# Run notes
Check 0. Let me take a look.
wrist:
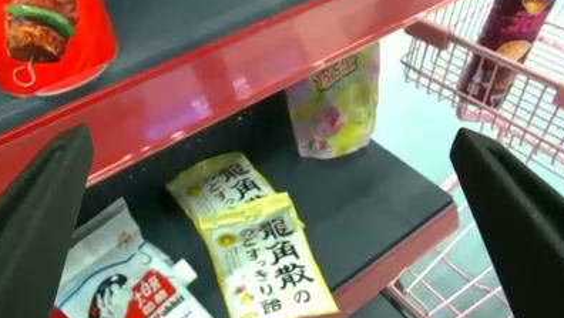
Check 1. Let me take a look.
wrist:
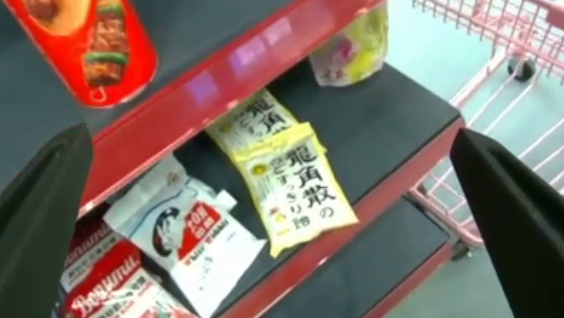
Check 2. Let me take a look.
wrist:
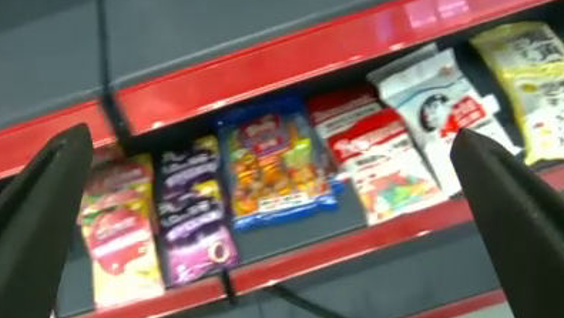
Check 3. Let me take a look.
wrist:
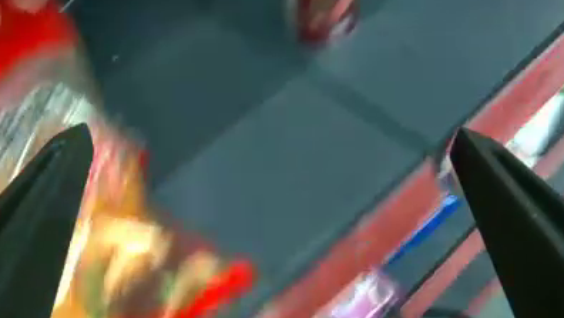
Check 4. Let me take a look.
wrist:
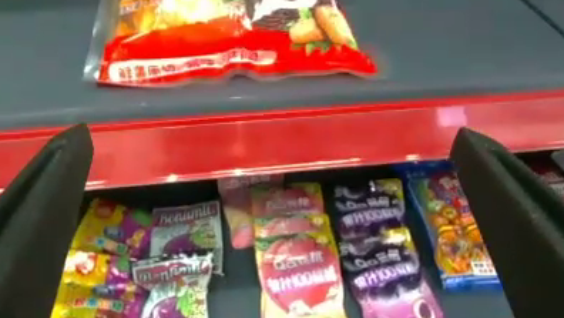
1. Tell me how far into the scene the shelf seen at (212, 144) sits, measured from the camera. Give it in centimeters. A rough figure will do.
28
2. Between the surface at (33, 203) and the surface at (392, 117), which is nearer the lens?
surface at (33, 203)
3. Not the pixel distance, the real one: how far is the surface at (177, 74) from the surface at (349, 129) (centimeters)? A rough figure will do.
11
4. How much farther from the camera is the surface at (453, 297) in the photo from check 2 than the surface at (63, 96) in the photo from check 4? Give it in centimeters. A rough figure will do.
76
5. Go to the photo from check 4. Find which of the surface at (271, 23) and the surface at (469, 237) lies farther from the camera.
surface at (469, 237)
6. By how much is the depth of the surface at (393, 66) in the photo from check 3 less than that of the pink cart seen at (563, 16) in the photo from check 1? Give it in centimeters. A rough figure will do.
17
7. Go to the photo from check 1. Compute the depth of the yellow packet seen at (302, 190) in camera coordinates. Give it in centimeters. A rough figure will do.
71
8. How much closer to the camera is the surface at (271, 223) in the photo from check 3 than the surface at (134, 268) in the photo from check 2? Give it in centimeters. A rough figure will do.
38
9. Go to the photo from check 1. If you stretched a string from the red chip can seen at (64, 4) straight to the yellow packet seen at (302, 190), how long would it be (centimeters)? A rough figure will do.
50
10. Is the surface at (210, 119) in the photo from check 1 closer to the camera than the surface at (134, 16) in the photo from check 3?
yes
